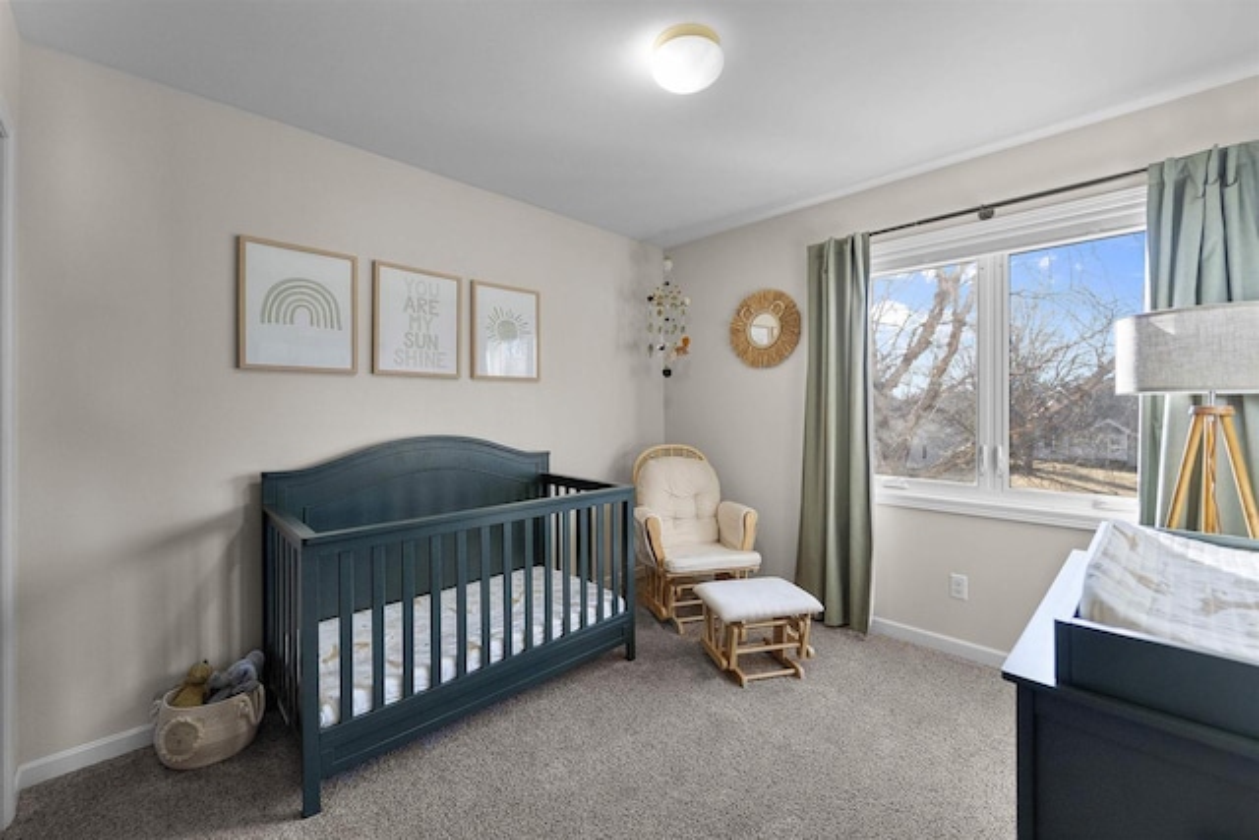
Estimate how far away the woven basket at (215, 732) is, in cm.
181.7
